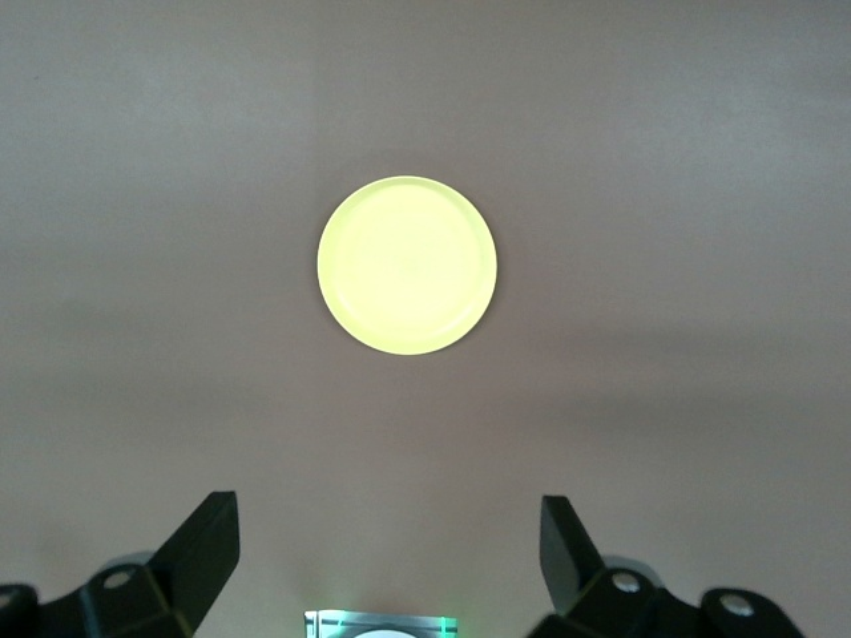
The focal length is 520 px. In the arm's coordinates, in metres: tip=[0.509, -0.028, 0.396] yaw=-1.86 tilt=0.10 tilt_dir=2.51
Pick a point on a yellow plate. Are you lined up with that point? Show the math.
Yellow plate: at (406, 265)
Spot straight below the gripper: (427, 299)
Offset right in the picture ≈ -0.022 m
Offset up in the picture ≈ 0.036 m
Picture right, in the arm's axes = (cos(yaw), sin(yaw)) = (cos(-1.86), sin(-1.86)) = (-0.285, -0.958)
Picture up, in the arm's axes = (-sin(yaw), cos(yaw)) = (0.958, -0.285)
Move = offset right * picture right + offset up * picture up = -0.022 * (-0.285, -0.958) + 0.036 * (0.958, -0.285) = (0.041, 0.011) m
New position = tip + move = (0.509, -0.028) + (0.041, 0.011) = (0.550, -0.017) m
Distance to move = sqrt(0.041^2 + 0.011^2) = 0.042 m
Lined up (within 0.02 m)? 0.042 >= 0.02, so no
